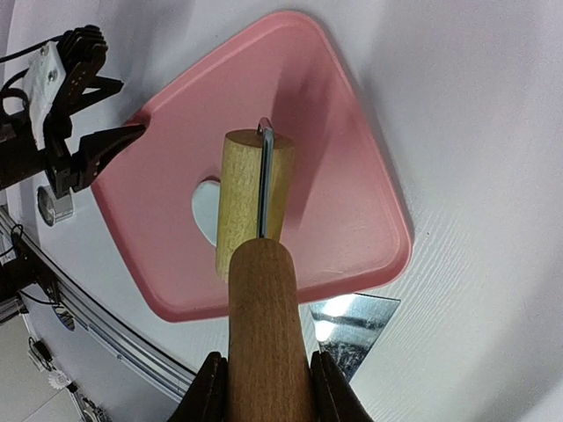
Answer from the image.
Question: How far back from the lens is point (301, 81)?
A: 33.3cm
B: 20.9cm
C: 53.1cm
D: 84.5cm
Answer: B

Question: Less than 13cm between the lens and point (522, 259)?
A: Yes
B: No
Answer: B

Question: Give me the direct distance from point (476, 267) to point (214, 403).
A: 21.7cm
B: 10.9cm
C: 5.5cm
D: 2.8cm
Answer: A

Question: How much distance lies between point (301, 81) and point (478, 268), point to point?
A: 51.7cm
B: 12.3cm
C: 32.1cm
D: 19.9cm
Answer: D

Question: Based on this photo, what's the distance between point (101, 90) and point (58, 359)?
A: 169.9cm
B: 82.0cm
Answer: B

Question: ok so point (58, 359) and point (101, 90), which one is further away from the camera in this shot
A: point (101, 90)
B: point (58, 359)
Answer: B

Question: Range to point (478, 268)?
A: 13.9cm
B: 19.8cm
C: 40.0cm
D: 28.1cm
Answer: B

